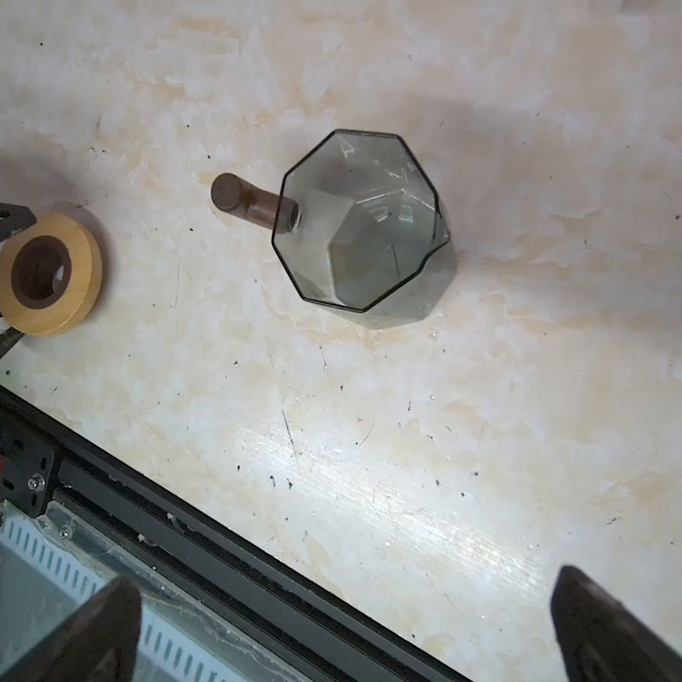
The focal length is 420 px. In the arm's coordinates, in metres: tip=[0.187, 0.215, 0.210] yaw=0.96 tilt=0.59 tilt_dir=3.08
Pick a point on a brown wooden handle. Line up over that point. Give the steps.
Brown wooden handle: pixel (239, 198)
Going straight down, the gripper lands at: (438, 442)
Error right in the picture ≈ -0.093 m
Error up in the picture ≈ 0.133 m
Picture right, in the arm's axes = (cos(yaw), sin(yaw)) = (cos(0.96), sin(0.96)) = (0.574, 0.819)
Picture up, in the arm's axes = (-sin(yaw), cos(yaw)) = (-0.819, 0.574)
Move = error right · picture right + error up · picture up = -0.093 · (0.574, 0.819) + 0.133 · (-0.819, 0.574) = (-0.162, 0.000) m
Target = tip + move = (0.187, 0.215) + (-0.162, 0.000) = (0.025, 0.215) m
Distance to move = √((-0.162)² + 0.000²) = 0.162 m
Already lined up (within 0.02 m)? 0.162 ≥ 0.02, so no
